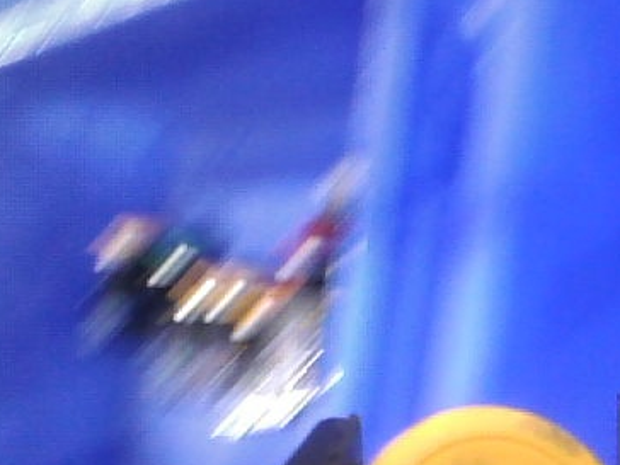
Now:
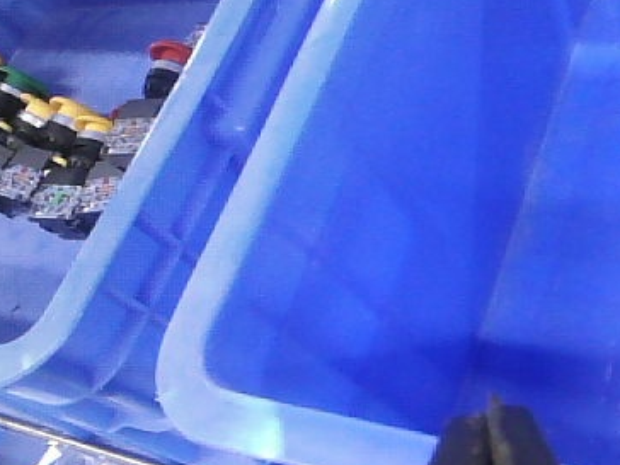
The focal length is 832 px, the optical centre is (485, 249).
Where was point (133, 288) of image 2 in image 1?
out of view
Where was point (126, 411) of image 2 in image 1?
out of view
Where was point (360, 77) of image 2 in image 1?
out of view
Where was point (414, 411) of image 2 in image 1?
out of view
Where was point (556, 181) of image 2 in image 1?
out of view
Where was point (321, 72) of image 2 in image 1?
out of view
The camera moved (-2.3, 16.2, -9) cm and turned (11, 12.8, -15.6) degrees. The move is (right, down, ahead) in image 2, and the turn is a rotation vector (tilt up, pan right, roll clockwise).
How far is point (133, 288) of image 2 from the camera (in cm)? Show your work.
Match in image 1: out of view, so can't triangulate
Depth ≈ 26.7 cm
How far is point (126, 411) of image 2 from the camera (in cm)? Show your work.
Match in image 1: out of view, so can't triangulate
Depth ≈ 29.1 cm
